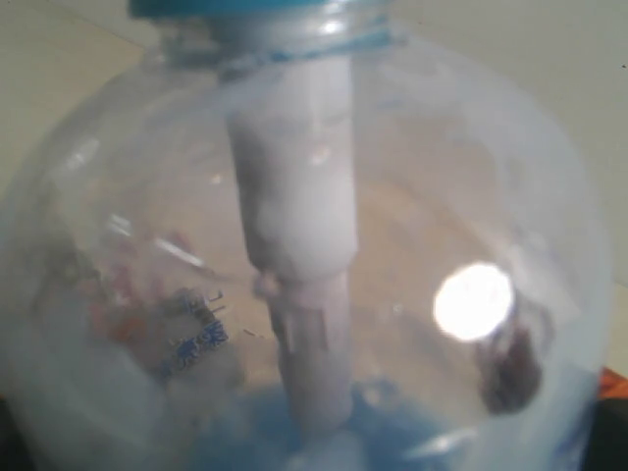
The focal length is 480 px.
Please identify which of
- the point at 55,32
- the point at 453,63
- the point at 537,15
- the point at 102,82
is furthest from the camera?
the point at 55,32

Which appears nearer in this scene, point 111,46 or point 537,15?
point 537,15

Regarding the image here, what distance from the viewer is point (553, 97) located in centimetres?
40.5

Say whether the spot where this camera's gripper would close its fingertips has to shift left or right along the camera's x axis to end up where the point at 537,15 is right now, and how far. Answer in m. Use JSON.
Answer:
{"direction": "right", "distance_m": 0.178}

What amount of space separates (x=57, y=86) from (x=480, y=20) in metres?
0.40

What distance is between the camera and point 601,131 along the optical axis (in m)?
0.40

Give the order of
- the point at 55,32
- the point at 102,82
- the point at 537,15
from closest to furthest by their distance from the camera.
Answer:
1. the point at 537,15
2. the point at 102,82
3. the point at 55,32

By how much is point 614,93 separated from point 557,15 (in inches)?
2.99

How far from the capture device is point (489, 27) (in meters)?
0.41

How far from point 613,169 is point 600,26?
4.46 inches

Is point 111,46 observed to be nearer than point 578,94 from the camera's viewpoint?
No

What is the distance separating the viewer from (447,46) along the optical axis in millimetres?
435

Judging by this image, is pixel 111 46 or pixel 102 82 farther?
pixel 111 46

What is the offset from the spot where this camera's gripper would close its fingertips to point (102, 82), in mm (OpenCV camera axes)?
(-222, -175, 393)

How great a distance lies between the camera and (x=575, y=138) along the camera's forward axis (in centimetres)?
40.8

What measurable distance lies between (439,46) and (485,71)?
47 millimetres

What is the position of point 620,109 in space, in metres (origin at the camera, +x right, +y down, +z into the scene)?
(0.242, -0.085, 0.383)

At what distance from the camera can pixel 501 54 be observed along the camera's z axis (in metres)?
0.41

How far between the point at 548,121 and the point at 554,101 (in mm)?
17

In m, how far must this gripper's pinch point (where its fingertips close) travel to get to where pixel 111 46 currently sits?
0.59

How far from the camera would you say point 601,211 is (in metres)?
0.42

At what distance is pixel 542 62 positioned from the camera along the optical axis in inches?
15.78

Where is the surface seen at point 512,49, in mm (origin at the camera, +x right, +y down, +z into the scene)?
(168, -140, 409)

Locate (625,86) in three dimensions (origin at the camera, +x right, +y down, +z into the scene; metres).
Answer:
(0.242, -0.100, 0.377)

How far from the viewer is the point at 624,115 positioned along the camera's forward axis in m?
0.38

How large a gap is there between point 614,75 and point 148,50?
488 millimetres
